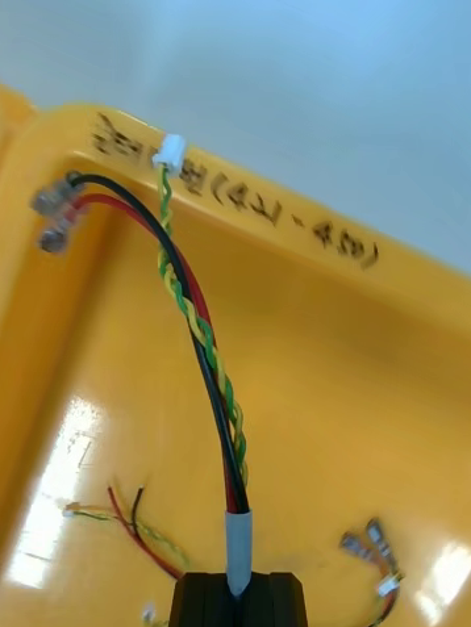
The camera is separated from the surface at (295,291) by 224 millimeters.
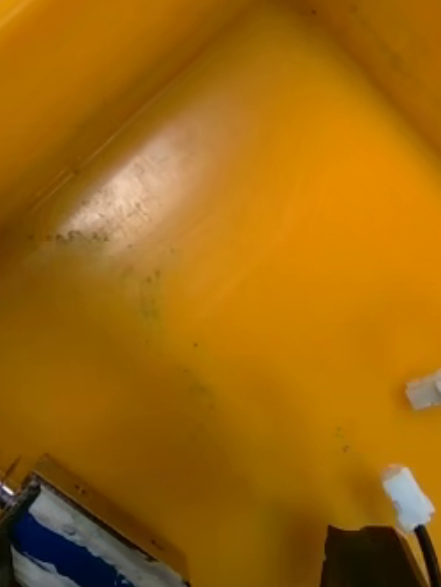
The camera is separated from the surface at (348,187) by 130 millimeters.
